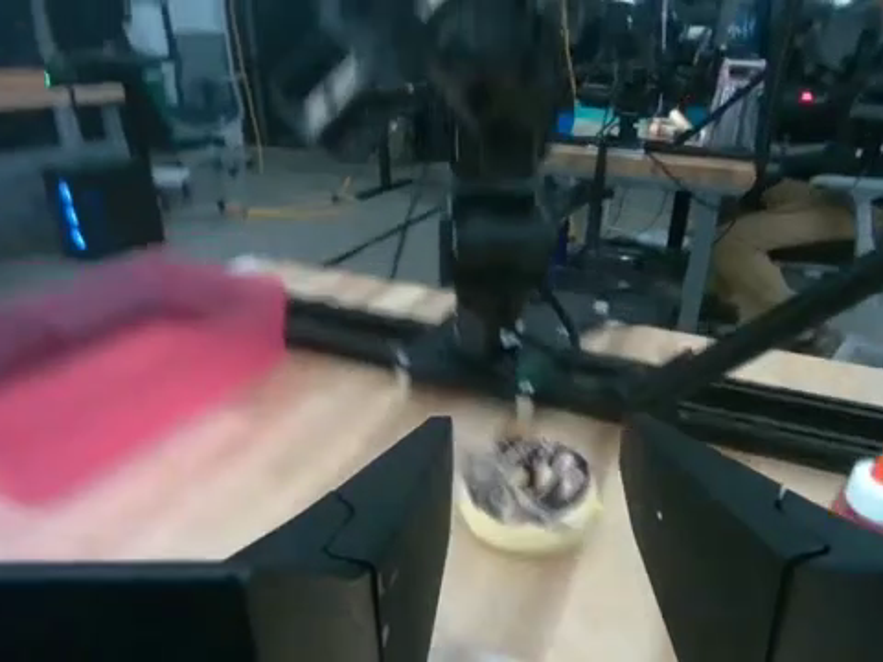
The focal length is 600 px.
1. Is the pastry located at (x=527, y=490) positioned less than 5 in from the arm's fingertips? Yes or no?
No
